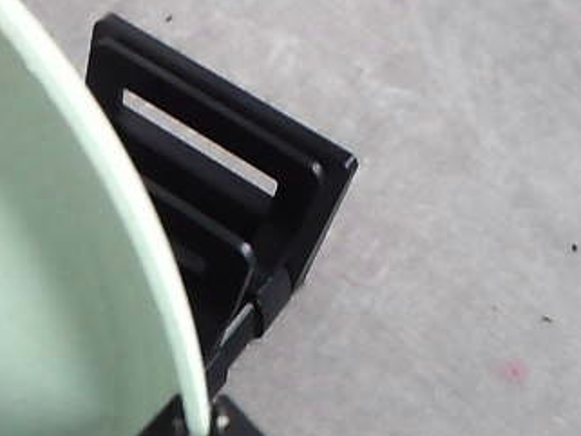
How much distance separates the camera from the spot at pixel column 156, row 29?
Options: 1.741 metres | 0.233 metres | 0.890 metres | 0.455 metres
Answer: 0.455 metres
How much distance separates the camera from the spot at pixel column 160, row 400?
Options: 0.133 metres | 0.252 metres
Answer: 0.133 metres
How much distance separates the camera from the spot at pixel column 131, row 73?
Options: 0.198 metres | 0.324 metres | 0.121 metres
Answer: 0.324 metres
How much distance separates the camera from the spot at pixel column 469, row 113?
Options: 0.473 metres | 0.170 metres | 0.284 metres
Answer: 0.473 metres
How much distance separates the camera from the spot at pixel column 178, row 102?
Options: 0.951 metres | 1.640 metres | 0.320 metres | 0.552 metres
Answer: 0.320 metres
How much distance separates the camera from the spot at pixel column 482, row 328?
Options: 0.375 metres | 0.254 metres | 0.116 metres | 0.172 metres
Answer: 0.375 metres
